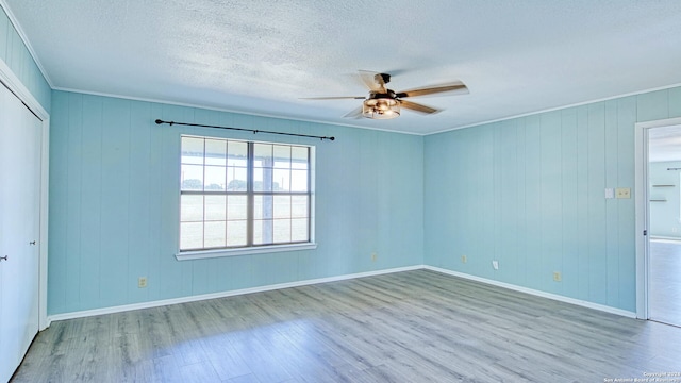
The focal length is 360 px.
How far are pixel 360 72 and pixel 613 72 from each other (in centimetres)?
241

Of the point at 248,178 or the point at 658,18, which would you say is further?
the point at 248,178

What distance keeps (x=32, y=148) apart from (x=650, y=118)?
5987 millimetres

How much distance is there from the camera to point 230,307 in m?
4.21

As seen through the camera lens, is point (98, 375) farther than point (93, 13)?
Yes

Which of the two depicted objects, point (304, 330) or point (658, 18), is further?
point (304, 330)

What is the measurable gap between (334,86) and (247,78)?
86 centimetres

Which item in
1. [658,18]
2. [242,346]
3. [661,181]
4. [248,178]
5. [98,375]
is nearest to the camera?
[658,18]

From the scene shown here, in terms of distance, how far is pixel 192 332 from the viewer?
3.47 m

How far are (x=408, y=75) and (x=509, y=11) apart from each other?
3.97ft

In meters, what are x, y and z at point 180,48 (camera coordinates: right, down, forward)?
(-1.23, -1.09, 2.77)

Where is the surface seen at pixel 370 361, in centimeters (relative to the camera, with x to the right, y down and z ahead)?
(24, 136, 290)

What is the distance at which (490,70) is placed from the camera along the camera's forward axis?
3238mm

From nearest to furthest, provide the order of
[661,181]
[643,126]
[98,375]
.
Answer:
[98,375], [643,126], [661,181]

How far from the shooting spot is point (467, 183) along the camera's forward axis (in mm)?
5844

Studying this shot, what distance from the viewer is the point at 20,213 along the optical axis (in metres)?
2.78

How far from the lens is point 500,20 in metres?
2.30

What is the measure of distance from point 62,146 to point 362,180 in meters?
3.91

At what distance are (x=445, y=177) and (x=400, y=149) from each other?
2.96 ft

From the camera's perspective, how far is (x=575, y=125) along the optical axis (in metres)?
4.45

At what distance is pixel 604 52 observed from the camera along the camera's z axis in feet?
9.20

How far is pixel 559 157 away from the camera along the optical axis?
15.2 feet

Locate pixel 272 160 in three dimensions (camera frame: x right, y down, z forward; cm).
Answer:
(-97, -45, 519)
